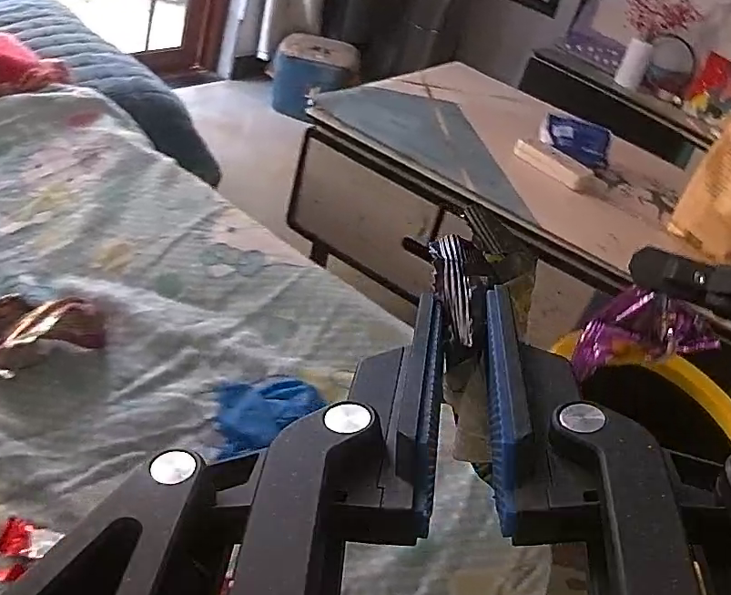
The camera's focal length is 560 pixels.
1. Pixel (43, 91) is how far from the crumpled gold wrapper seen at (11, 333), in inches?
12 inches
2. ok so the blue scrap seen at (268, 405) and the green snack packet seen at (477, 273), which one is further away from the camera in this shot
The blue scrap
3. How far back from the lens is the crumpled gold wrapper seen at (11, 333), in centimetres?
27 centimetres
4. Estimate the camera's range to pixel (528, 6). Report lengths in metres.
2.20 metres
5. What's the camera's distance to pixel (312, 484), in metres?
0.07 metres
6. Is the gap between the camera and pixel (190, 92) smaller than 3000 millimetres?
Yes
